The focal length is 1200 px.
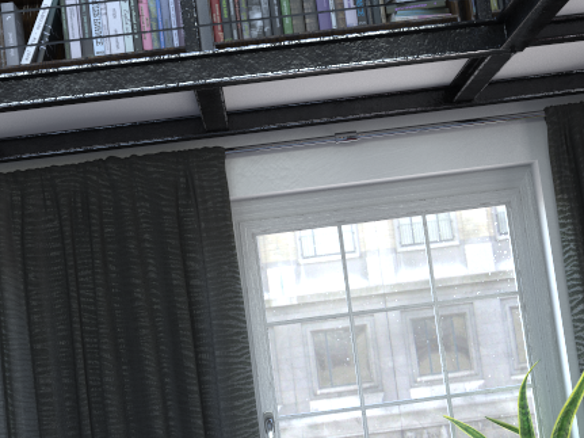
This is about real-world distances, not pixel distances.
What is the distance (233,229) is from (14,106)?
1.11 meters

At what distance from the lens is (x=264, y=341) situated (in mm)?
4403

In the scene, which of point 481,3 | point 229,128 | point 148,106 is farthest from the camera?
point 229,128

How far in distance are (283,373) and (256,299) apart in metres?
0.29

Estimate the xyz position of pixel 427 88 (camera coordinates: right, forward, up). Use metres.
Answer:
(0.49, 4.30, 0.47)

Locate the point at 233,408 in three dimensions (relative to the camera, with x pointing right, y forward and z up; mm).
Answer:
(-199, 4144, -650)

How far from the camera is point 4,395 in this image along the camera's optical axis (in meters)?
4.16

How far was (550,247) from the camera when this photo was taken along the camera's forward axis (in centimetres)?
434

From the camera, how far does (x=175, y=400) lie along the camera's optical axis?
4164 mm

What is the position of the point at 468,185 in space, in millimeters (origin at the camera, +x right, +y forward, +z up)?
(660, 4485, 127)

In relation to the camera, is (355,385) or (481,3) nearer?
(481,3)

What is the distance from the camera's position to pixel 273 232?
14.6 feet

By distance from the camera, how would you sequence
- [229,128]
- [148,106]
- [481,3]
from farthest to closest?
[229,128], [148,106], [481,3]

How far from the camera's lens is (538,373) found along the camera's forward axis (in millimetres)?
4411

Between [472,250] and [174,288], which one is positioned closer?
[174,288]

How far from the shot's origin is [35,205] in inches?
166

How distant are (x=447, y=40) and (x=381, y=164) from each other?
3.15 feet

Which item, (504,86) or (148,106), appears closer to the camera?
(148,106)

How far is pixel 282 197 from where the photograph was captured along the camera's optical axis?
4.46 m

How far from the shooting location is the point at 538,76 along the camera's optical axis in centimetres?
432

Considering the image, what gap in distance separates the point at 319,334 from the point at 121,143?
1.00 metres

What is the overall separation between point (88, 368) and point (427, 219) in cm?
135

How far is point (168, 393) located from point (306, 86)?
1161 mm
